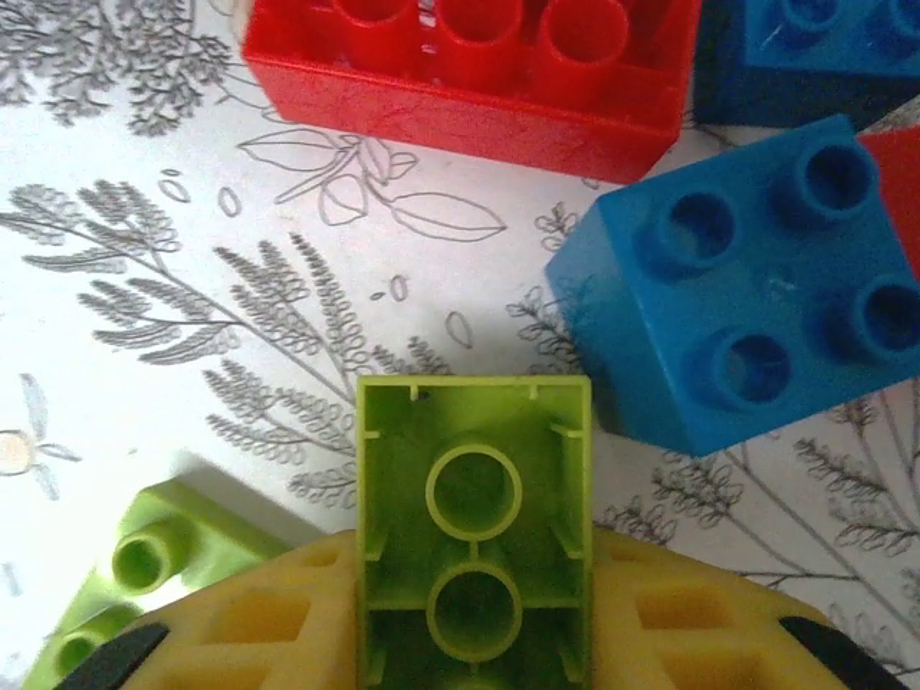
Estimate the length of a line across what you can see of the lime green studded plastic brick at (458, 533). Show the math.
Actual size ≈ 3.1 cm
Endpoints: (358, 533), (590, 533)
Size in pixels = 590 - 358 = 232 px
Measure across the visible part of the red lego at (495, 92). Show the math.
Actual size ≈ 6.4 cm
Endpoints: (266, 92), (684, 92)
Size in pixels = 684 - 266 = 418 px
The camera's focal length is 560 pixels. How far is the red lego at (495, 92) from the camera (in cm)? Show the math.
Depth = focal length * actual size / size in pixels = 560 * 6.4 / 418 = 8.6 cm
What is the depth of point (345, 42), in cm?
8.6
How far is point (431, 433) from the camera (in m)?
0.088
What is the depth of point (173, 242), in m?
0.100
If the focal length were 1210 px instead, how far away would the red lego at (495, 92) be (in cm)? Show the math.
Depth = focal length * actual size / size in pixels = 1210 * 6.4 / 418 = 18.5 cm
